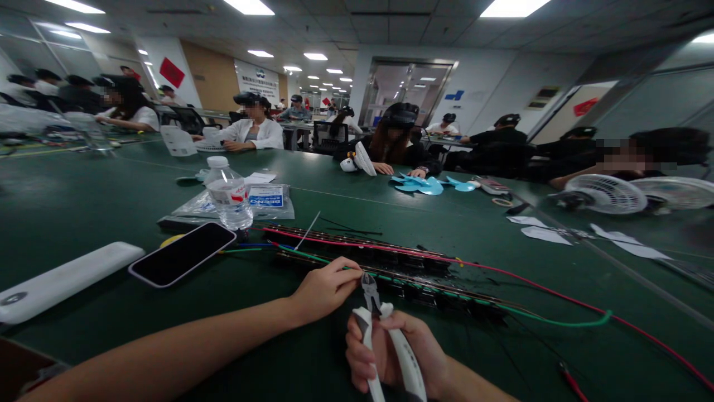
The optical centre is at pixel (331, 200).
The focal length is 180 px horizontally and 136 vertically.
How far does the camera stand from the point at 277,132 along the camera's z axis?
144.1cm

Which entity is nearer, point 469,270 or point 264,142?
point 469,270

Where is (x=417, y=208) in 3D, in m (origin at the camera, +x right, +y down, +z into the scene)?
(0.303, 0.037, 0.631)

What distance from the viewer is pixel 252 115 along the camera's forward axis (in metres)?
1.45

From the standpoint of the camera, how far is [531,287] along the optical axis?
1.177 ft

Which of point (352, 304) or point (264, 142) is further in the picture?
point (264, 142)

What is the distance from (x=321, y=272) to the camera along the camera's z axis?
0.902 ft

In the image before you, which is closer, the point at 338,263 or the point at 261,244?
the point at 338,263

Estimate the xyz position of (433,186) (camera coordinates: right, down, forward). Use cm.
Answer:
(46.2, -8.6, 80.6)

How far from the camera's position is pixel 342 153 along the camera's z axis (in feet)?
3.52

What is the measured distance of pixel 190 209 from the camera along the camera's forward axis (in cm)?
50.3

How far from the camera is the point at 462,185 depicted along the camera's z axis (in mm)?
858

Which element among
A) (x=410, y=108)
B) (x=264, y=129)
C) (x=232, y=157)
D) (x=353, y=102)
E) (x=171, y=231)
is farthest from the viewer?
(x=353, y=102)

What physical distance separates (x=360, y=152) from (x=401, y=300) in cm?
72.4

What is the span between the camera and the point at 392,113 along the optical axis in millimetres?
966

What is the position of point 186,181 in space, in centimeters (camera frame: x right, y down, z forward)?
(-57.8, -10.0, 71.4)

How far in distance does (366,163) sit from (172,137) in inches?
38.33

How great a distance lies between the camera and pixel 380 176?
90.0cm

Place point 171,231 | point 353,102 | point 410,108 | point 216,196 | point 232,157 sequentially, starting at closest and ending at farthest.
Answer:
point 216,196 → point 171,231 → point 410,108 → point 232,157 → point 353,102

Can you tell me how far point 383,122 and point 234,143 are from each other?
90.1 cm

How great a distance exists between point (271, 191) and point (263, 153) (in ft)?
2.78

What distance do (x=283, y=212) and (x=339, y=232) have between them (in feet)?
0.59

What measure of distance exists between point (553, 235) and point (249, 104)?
195.1 cm
